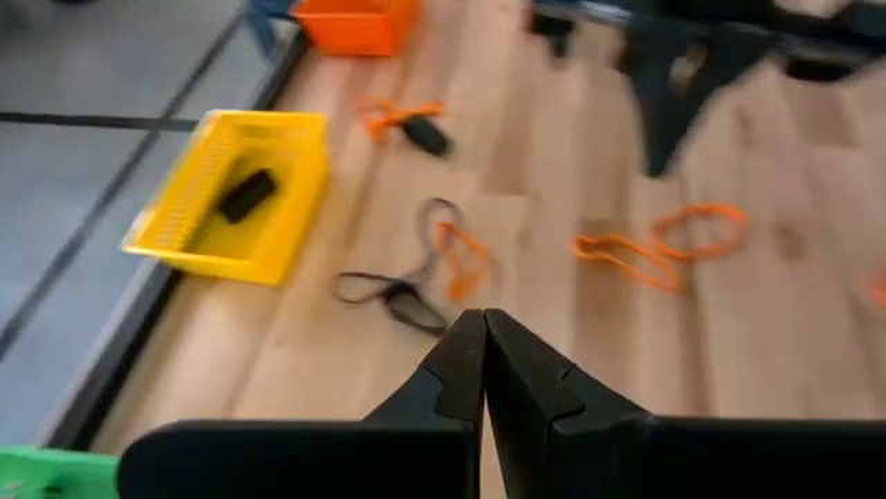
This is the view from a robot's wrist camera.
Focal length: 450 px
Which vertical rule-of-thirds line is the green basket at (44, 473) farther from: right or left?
Right

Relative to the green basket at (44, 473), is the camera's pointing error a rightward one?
Yes

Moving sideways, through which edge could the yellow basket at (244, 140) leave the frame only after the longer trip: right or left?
Right

